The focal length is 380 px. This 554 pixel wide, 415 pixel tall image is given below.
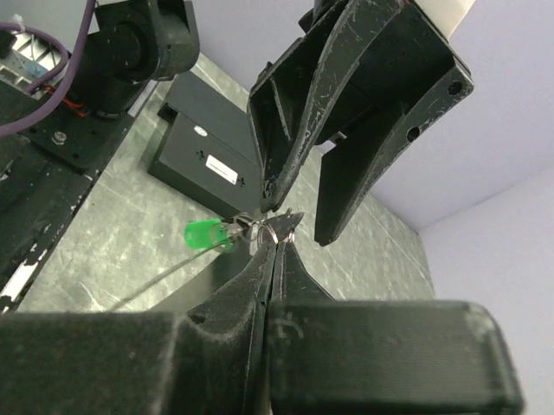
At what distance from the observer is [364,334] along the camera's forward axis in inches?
1.26

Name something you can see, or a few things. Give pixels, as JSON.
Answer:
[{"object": "green-headed key", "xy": [201, 233]}]

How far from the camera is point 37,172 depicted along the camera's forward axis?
342 millimetres

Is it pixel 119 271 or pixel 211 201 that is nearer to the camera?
pixel 119 271

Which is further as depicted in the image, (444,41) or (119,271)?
(119,271)

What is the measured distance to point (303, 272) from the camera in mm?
109

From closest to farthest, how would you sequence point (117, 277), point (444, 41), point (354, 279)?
point (444, 41) < point (117, 277) < point (354, 279)

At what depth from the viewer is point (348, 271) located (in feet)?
2.04

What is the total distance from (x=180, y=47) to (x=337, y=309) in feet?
1.22

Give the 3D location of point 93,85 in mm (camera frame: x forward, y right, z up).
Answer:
(375, -179, 120)

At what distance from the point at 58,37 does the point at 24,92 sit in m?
0.11

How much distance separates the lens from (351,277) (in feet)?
2.03

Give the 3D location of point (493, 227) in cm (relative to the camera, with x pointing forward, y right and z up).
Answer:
(80.6, 48.0, -4.5)

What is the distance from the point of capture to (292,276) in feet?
0.34

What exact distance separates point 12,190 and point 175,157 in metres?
0.16

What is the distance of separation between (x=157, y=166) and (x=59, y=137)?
9.8 cm

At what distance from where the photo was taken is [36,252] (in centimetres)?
31.0

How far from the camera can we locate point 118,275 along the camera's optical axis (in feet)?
1.14
